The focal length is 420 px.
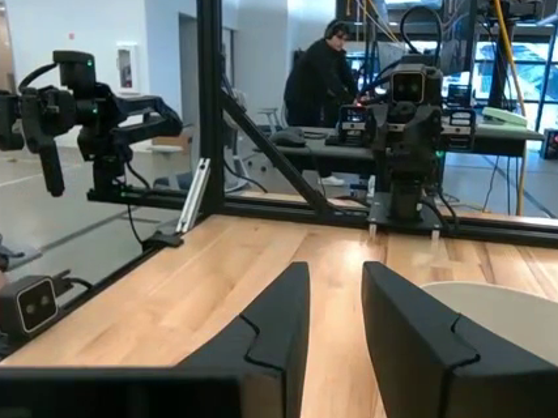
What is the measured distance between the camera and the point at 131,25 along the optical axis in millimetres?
5163

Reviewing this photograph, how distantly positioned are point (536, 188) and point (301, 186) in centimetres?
406.3

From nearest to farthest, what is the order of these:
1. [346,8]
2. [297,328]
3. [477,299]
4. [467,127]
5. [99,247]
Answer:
[297,328], [477,299], [467,127], [99,247], [346,8]

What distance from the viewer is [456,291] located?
35.0 centimetres

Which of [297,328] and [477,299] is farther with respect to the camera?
[477,299]

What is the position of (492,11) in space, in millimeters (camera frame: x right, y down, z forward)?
(580, -538, 1108)

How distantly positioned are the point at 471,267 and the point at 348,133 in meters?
0.266

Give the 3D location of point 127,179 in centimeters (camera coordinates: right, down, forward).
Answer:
(-31.1, -6.1, 89.1)

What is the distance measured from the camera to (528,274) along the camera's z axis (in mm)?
575

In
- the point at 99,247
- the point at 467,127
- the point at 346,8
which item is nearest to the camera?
the point at 467,127

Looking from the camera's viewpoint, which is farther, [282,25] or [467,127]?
[282,25]

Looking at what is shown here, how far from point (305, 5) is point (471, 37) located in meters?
5.183

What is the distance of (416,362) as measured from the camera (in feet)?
0.237

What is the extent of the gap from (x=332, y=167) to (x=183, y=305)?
0.723 metres

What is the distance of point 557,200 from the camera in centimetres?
357.3

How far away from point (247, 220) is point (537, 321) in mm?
536

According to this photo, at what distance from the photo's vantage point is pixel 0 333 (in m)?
0.426

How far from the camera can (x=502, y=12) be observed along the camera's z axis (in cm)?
118.4

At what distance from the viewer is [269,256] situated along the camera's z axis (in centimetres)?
63.1

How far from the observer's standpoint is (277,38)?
5.590 metres

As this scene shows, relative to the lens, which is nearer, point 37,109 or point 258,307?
point 258,307

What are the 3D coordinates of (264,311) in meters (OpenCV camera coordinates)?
(-0.002, 0.018, 0.077)

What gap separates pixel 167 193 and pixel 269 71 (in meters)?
5.208
